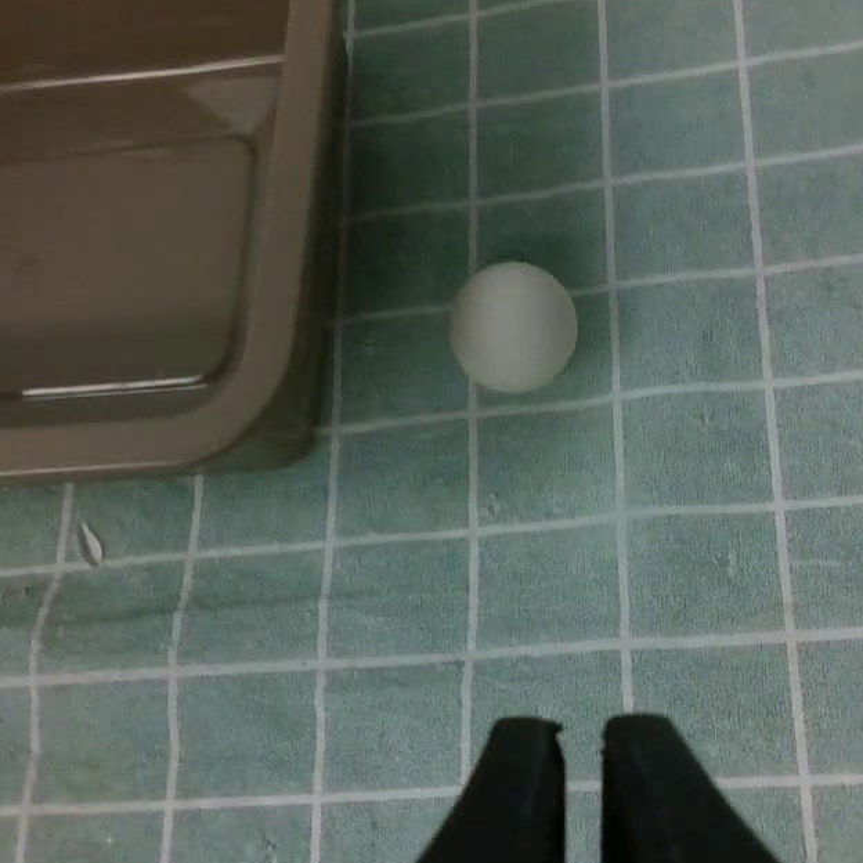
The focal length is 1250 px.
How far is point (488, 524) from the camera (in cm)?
39.7
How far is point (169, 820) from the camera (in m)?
0.387
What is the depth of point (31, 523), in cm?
43.5
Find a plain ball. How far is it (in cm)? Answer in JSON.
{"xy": [513, 327], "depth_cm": 38.1}
